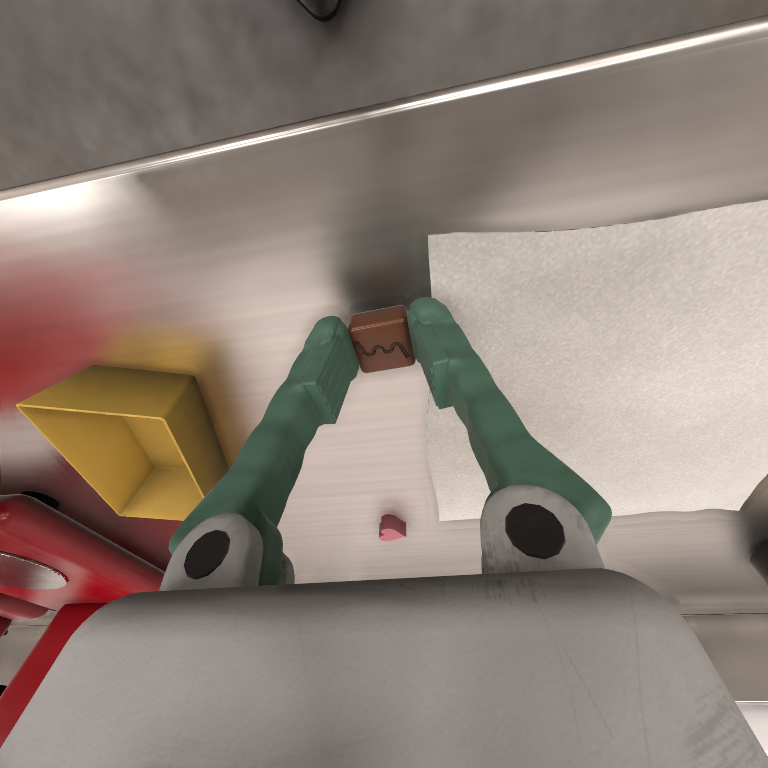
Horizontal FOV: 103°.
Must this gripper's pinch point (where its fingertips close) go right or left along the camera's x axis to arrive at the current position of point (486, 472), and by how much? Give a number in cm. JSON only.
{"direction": "right", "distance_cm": 2.7}

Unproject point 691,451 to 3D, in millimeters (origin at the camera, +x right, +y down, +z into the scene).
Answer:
(224, 49, 221)

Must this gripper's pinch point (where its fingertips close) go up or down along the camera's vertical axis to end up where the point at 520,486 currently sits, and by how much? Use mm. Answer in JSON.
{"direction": "down", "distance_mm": 40}

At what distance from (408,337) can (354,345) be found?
2.3 centimetres

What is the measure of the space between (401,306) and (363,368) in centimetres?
3.2

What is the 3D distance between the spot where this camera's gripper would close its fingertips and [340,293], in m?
0.035

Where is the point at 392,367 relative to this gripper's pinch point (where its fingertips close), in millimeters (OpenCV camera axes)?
(5, 13, 3)

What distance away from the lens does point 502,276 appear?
14.1cm

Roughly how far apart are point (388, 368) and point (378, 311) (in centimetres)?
2.6

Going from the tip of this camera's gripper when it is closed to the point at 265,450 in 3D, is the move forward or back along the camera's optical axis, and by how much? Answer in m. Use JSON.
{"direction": "back", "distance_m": 0.049}

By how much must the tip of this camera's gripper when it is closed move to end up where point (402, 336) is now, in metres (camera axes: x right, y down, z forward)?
(0.009, 0.001, -0.008)

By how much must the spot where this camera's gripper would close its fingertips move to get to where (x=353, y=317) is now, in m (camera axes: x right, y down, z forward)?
(-0.012, -0.008, -0.003)

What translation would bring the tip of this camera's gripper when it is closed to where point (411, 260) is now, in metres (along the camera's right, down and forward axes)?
(0.013, -0.036, 0.003)

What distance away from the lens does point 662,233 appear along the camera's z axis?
12.6cm

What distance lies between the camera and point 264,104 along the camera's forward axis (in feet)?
2.530

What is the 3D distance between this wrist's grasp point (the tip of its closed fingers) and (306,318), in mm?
48

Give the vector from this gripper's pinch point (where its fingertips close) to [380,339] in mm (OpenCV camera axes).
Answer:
(-1, 2, -7)

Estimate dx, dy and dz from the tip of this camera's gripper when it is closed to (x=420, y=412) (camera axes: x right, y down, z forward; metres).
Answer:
(0.025, 0.039, 0.067)

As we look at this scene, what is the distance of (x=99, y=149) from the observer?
838 millimetres

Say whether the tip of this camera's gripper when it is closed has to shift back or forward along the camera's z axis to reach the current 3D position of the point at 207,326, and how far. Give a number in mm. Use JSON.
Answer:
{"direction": "forward", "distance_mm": 28}
